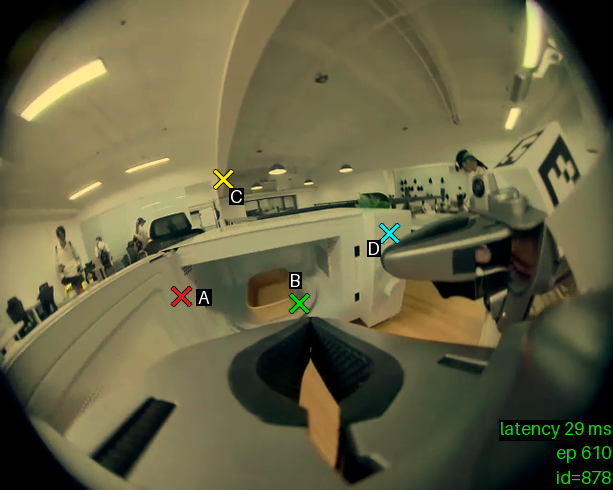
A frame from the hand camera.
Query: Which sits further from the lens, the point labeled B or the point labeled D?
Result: the point labeled B
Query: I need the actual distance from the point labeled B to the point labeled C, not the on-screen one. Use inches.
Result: 173.2 in
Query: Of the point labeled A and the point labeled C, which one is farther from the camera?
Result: the point labeled C
